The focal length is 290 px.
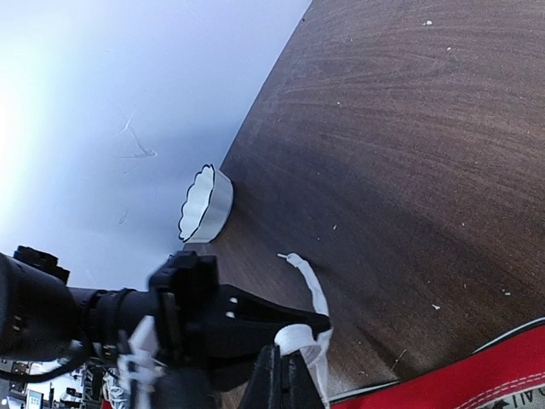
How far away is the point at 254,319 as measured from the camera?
18.5 centimetres

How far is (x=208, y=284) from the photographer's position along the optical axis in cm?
18.3

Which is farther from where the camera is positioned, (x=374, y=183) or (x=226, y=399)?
(x=226, y=399)

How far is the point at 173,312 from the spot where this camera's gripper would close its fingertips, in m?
0.073

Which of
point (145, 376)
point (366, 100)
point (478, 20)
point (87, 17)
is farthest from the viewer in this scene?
point (87, 17)

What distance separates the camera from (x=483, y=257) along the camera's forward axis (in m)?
0.142

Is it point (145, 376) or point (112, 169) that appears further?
point (112, 169)

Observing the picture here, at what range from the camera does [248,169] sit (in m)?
0.459

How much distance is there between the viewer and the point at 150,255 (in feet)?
2.113

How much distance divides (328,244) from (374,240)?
51 mm

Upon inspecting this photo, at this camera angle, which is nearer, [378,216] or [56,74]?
[378,216]

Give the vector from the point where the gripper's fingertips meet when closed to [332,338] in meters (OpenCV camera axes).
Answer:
(0.044, 0.056, 0.123)

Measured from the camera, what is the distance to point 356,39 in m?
0.334

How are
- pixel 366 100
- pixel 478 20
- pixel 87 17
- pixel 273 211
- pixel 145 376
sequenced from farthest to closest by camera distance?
1. pixel 87 17
2. pixel 273 211
3. pixel 366 100
4. pixel 478 20
5. pixel 145 376

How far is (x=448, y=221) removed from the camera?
6.73 inches

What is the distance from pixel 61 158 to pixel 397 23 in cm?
64.4

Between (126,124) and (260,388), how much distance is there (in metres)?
0.586

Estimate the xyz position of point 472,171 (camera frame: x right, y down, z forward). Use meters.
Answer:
(0.133, -0.021, 0.165)

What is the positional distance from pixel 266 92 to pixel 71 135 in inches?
16.19

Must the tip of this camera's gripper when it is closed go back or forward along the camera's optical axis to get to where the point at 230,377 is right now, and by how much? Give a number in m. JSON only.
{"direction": "forward", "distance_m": 0.050}

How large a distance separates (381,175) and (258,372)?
200 mm

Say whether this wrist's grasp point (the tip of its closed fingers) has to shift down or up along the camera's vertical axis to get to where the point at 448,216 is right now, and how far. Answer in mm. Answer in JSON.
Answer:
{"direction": "up", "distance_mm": 45}

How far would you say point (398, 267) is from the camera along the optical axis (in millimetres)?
191

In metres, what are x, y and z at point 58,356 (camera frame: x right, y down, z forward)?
(-0.127, 0.089, 0.117)

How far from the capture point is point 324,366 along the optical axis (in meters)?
0.207

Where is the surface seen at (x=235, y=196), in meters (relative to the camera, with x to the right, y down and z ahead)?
(-0.066, -0.010, 0.461)

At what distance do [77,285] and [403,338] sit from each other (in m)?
0.740
